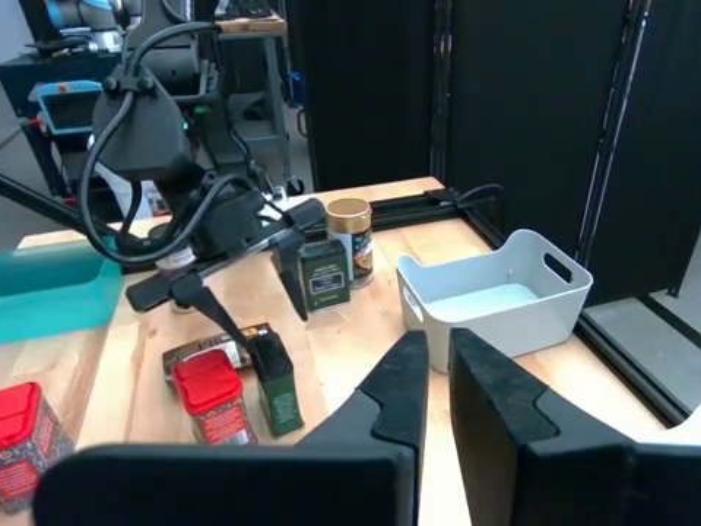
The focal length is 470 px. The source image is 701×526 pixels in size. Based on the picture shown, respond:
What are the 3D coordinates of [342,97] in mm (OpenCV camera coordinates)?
(-22, -504, 1445)

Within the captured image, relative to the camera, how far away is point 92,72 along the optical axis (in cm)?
240.7

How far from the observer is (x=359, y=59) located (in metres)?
1.382

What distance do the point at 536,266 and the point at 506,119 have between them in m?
0.937

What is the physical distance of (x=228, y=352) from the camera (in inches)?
21.12

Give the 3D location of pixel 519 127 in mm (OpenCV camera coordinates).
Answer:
(515, -412, 1402)

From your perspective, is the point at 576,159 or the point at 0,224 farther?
the point at 0,224

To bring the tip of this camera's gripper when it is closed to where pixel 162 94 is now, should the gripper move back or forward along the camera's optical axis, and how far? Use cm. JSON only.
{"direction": "forward", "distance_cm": 23.7}

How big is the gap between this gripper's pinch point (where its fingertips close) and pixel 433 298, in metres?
0.502

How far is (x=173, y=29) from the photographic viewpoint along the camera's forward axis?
1.280ft

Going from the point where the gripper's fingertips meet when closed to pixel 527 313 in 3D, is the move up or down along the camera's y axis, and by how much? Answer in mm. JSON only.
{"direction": "down", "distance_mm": 33}

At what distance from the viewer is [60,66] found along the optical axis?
7.787 feet

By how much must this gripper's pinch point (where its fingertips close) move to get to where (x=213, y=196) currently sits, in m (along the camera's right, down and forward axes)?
(-0.122, -0.069, 0.257)

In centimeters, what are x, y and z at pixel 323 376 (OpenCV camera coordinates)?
(-2.8, 12.2, 51.4)

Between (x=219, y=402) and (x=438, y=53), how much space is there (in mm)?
1198

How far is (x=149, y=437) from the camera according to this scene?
1.521 feet

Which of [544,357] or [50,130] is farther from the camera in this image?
[50,130]

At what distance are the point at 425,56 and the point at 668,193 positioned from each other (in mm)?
1027

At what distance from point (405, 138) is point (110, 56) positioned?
5.715 feet

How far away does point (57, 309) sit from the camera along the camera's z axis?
593 mm

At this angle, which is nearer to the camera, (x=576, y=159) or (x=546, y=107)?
(x=546, y=107)

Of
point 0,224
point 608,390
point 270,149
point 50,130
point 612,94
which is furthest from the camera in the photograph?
point 270,149

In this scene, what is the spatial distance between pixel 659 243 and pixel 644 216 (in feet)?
0.563

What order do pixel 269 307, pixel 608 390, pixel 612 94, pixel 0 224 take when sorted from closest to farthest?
pixel 608 390 < pixel 269 307 < pixel 612 94 < pixel 0 224

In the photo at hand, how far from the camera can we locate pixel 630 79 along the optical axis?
4.415 feet

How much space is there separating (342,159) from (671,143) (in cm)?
110.4

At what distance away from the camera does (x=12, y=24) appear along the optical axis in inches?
186.40
